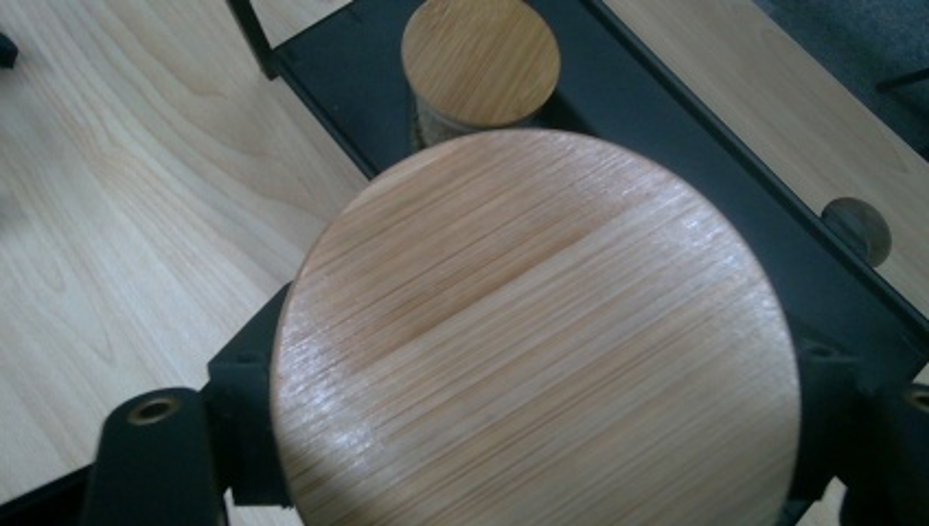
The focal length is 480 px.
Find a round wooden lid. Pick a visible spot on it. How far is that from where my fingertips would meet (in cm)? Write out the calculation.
Where the fingertips would meet: pixel (501, 291), depth ≈ 11.2 cm
Round wooden lid: pixel (533, 375), depth ≈ 6.7 cm
Ahead = object depth − fingertip depth = 6.7 − 11.2 = -4.5 cm
Right of the fingertips ≈ 0.1 cm
Down from the fingertips ≈ 0.9 cm
Distance = √(ahead² + right² + down²) = √((-4.5)² + 0.1² + 0.9²) = 4.6 cm
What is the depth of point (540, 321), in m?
0.07
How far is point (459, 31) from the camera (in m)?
0.18
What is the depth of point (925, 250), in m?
0.28
